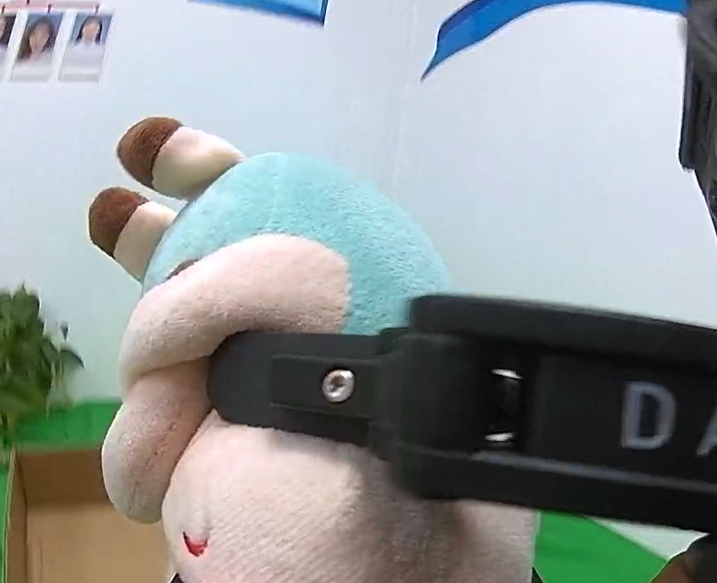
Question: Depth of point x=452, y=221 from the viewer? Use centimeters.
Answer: 121.3 centimeters

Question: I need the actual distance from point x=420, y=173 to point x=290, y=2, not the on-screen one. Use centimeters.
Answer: 61.3 centimeters

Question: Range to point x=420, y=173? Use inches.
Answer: 52.4 inches

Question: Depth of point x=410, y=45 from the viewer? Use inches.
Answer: 55.0 inches

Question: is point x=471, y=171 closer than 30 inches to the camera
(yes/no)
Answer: No

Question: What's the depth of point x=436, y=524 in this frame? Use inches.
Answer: 2.9 inches

